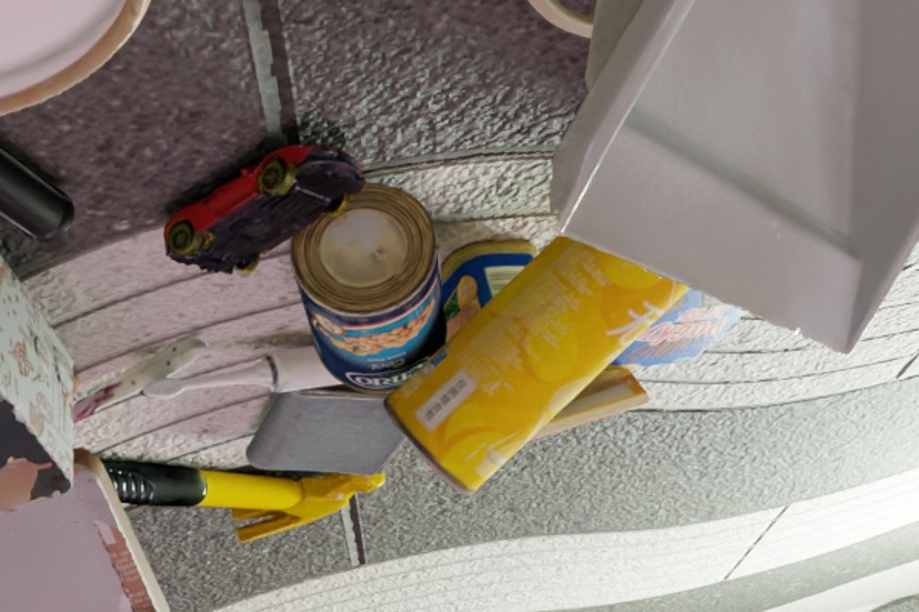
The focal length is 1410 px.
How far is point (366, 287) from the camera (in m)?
0.703
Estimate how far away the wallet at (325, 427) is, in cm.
96.8
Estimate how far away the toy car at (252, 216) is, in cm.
67.5
